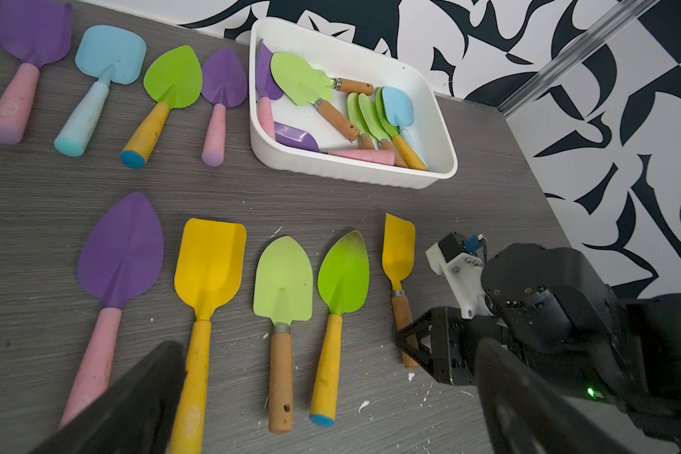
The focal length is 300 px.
To place a cup beside the yellow shovel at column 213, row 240 on the side away from the pink handle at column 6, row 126, should it go left or right of the yellow shovel in the image? Answer: Right
Wiping the photo from its right edge toward its left edge, which gets reached sooner, the yellow shovel or the pink handle? Answer: The yellow shovel
Zoomed in at the bottom of this image and scrolling up, which of the pink handle or the yellow shovel comes into view first? Answer: The yellow shovel
